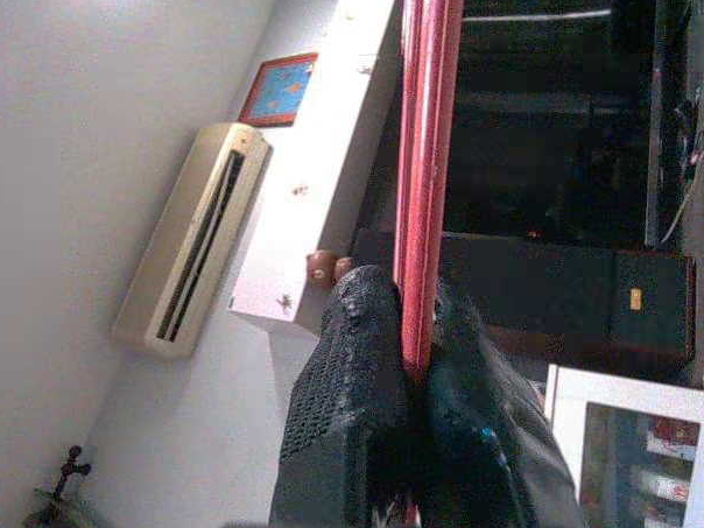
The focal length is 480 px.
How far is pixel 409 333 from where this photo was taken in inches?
2.59

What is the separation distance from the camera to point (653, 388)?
3.090 feet

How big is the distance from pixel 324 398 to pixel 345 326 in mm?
12

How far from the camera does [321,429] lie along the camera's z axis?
5.8 centimetres

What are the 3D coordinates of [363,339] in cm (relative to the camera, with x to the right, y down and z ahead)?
(0.2, 1.1, 6.6)

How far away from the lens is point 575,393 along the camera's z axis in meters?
0.982

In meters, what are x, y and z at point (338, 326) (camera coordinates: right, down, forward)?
(-0.002, 0.010, 0.072)

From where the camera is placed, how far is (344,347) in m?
0.067

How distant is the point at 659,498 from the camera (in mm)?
939

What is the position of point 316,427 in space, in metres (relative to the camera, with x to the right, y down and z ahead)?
(-0.004, 0.020, 0.058)

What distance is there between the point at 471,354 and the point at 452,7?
0.046m

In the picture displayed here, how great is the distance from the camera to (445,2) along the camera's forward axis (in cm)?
5.8

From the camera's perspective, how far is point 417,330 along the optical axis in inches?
2.56

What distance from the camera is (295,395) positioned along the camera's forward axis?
0.222ft
